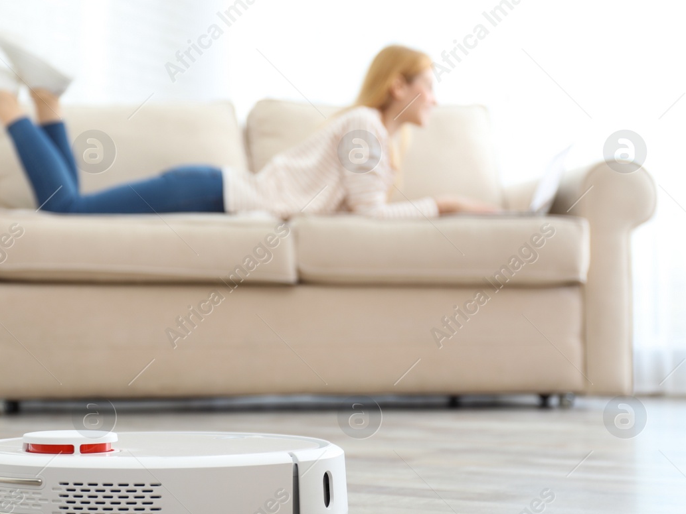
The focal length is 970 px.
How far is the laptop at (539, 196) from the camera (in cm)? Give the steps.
Edges: (436, 200), (572, 144)
True size ≈ 43.5 cm
Size in the image = sqrt((572 - 436)^2 + (200 - 144)^2) = 147 px
Depth = focal length * true size / size in the image = 970 * 43.5 / 147 = 287.0 cm
